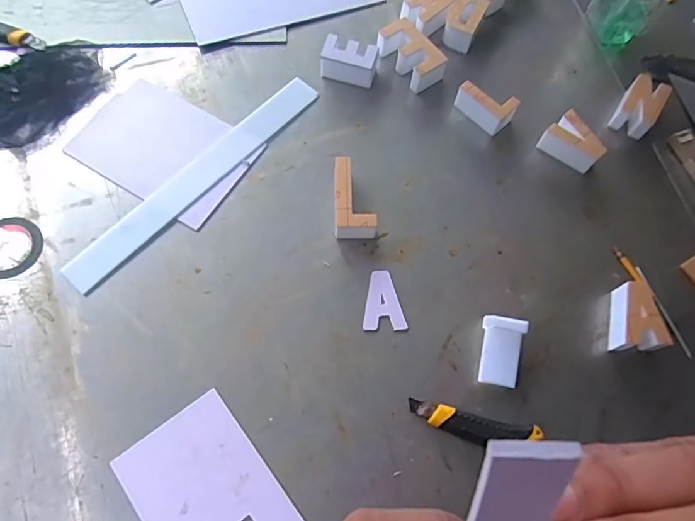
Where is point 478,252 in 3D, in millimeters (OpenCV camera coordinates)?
(187, -11, 697)

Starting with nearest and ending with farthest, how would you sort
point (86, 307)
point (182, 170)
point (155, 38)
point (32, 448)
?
point (32, 448)
point (86, 307)
point (182, 170)
point (155, 38)

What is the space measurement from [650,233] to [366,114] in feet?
1.544

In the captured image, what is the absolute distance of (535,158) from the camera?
77.8cm

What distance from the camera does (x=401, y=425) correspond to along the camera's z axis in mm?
600

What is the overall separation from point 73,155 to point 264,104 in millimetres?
297

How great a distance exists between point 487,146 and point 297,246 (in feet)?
1.149

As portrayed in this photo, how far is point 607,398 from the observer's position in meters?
0.625

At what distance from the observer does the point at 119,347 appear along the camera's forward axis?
619 millimetres

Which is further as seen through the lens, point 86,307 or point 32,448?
point 86,307

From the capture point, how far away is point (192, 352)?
623 millimetres

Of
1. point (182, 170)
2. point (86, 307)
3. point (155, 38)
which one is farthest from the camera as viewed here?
point (155, 38)

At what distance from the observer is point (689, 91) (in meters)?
0.831

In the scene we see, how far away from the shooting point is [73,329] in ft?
2.059

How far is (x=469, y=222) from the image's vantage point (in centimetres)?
72.3

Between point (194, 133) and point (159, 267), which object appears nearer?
point (159, 267)

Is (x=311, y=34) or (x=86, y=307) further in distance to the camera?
(x=311, y=34)

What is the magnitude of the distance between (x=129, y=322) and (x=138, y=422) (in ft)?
0.421

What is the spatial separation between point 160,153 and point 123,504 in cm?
47.2

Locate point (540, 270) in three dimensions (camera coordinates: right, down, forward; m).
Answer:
(0.273, 0.015, 0.691)

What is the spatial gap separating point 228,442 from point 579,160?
2.065ft

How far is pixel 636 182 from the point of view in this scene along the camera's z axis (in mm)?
761

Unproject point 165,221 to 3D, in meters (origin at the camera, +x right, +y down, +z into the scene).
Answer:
(-0.257, -0.056, 0.691)
